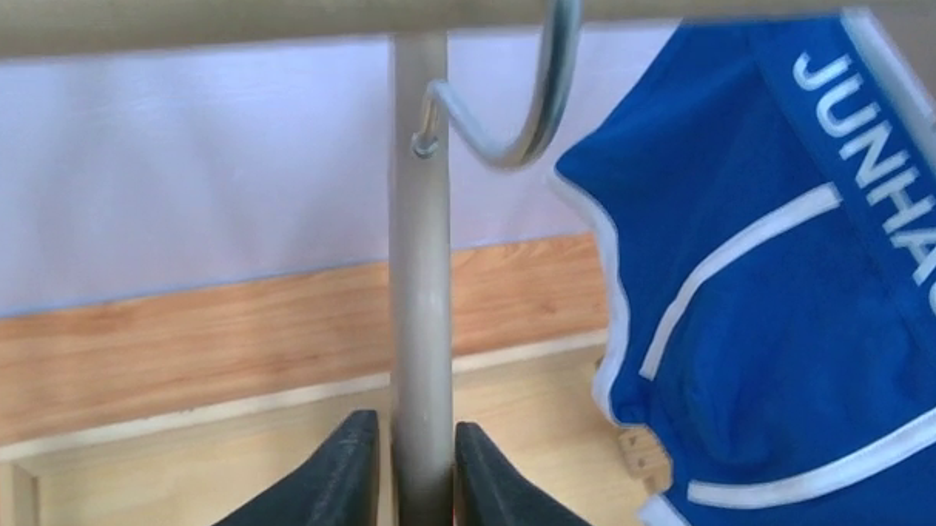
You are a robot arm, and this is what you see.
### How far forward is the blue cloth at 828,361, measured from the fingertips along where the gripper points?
85 mm

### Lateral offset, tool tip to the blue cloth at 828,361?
Right: 164 mm

